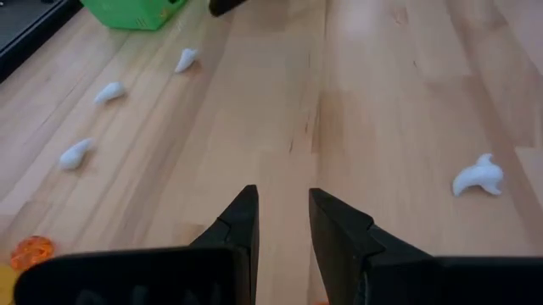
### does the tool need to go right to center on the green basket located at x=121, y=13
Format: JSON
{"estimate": false}

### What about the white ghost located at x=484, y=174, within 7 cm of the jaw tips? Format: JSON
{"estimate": false}

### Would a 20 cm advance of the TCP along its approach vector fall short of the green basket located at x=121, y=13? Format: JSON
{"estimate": true}

